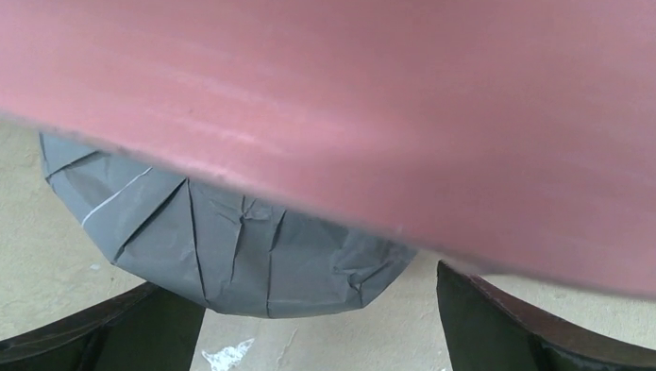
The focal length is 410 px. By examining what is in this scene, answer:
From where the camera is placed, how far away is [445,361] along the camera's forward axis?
0.729ft

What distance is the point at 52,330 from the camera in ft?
0.275

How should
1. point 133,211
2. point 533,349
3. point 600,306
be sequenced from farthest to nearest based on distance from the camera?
1. point 600,306
2. point 133,211
3. point 533,349

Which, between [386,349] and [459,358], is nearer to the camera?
[459,358]

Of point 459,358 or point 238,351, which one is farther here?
point 238,351

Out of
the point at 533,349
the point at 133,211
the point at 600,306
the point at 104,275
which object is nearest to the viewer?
the point at 533,349

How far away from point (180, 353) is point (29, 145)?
0.716 ft

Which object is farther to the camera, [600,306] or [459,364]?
[600,306]

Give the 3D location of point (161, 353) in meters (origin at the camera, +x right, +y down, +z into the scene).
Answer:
(-0.044, 0.044, 0.107)

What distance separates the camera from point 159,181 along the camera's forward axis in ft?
0.342

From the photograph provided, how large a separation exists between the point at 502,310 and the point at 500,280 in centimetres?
14.7

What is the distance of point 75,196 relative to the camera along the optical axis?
105mm

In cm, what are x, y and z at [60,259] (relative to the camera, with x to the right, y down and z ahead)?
(-16.3, 4.5, 25.2)

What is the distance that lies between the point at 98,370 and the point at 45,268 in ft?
0.705

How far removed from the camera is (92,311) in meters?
0.094

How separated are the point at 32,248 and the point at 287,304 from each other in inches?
8.93

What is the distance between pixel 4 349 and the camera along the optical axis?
0.243ft

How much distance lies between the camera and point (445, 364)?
0.728 ft

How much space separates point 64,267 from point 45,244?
0.75 inches

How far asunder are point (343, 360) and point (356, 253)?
14.4 cm

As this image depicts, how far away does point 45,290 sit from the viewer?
0.250 m

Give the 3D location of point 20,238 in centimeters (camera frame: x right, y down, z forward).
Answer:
(-19.1, 3.3, 25.6)

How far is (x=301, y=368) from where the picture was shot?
0.229 meters
